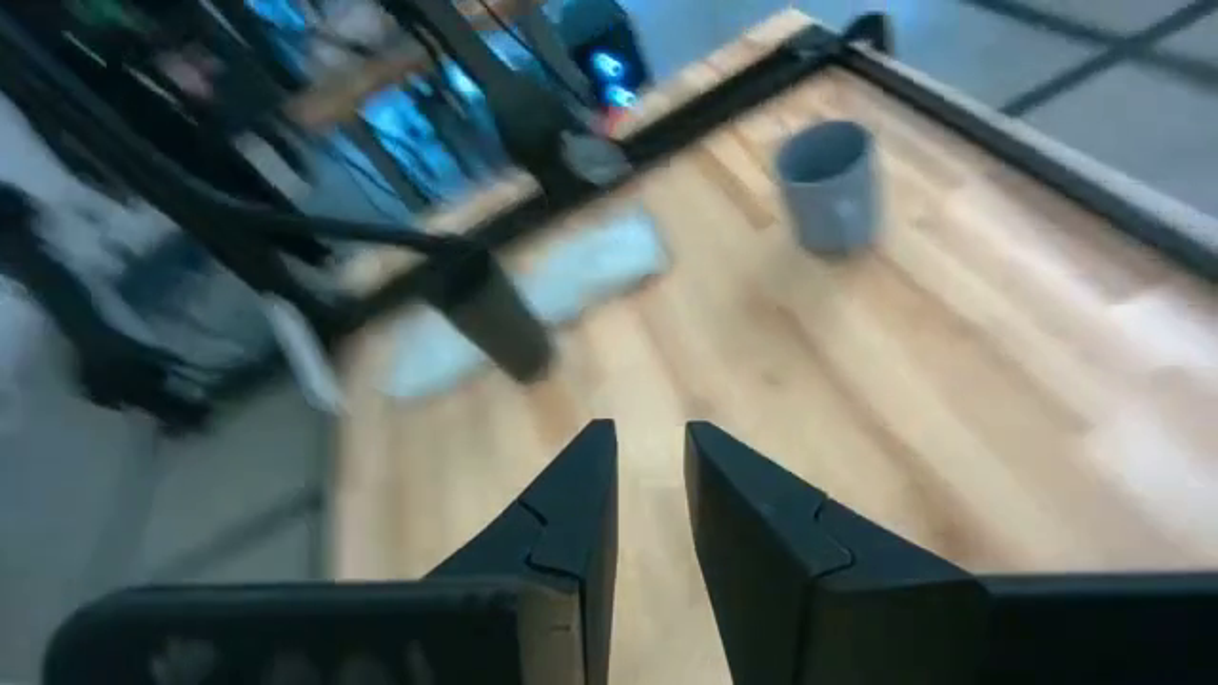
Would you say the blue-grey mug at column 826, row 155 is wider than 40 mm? yep
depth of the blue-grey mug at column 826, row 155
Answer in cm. 54.0
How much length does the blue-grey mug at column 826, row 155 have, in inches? 4.5
